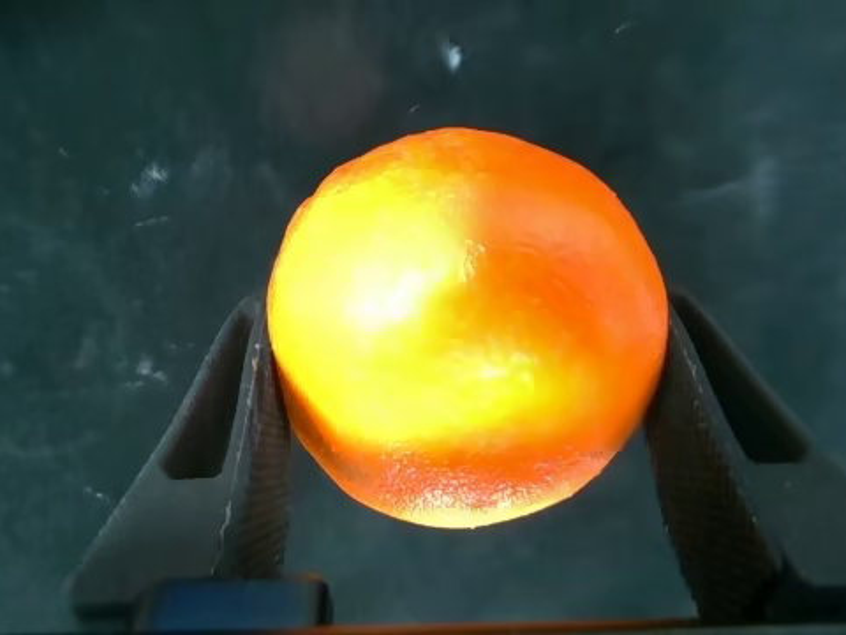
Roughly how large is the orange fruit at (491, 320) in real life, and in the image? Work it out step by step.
Actual size ≈ 6.7 cm
Edges: (278, 368), (661, 282)
Size in the image = √((661 - 278)² + (368 - 282)²) = 393 px
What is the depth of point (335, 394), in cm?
8.9
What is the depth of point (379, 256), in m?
0.084
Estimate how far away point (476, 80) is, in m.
0.144
